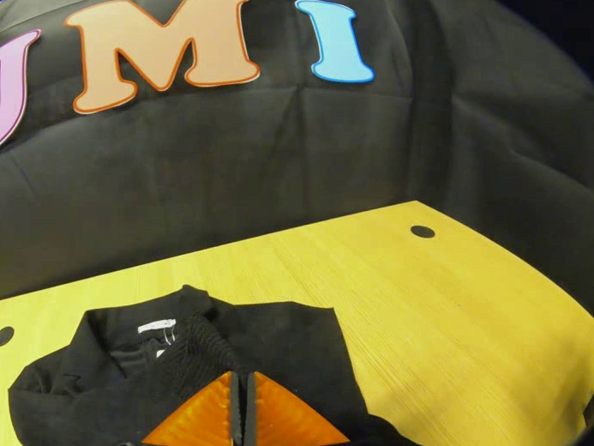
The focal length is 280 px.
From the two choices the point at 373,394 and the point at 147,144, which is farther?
the point at 147,144

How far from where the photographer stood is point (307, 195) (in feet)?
1.951

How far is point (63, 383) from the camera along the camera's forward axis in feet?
0.564

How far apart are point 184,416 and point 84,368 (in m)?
0.261

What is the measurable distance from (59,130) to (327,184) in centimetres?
55.8

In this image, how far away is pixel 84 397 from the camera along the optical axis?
161mm

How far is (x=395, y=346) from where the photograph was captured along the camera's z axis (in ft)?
0.928

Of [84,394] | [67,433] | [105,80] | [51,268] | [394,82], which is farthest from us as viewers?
[394,82]

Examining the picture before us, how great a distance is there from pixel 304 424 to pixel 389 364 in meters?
0.227

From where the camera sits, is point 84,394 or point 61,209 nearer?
point 84,394

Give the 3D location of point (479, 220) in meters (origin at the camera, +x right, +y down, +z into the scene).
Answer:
(0.522, -0.028, 0.645)

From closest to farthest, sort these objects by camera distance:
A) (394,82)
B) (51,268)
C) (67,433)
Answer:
(67,433)
(51,268)
(394,82)

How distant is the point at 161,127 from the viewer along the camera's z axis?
0.407m

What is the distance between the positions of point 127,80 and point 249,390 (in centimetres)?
51.6

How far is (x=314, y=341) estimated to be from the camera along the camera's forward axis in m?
0.279

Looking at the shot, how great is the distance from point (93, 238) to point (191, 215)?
0.680ft

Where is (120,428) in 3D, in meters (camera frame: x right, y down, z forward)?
(-0.152, 0.210, 0.136)

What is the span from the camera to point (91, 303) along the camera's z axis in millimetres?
338

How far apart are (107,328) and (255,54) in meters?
0.580

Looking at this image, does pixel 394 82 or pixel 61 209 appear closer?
pixel 61 209

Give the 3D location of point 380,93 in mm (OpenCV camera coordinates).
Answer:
(210, -353, 559)

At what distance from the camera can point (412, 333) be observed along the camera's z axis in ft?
0.988

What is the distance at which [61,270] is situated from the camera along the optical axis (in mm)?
390
